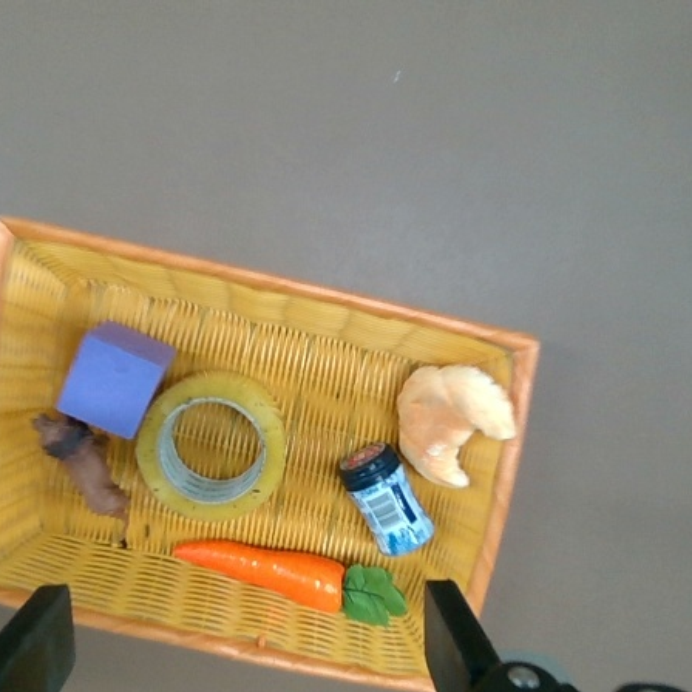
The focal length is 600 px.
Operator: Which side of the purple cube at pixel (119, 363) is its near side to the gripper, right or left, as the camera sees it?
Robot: Right.
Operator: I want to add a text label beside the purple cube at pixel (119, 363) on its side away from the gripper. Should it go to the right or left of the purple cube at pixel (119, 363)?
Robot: Left.
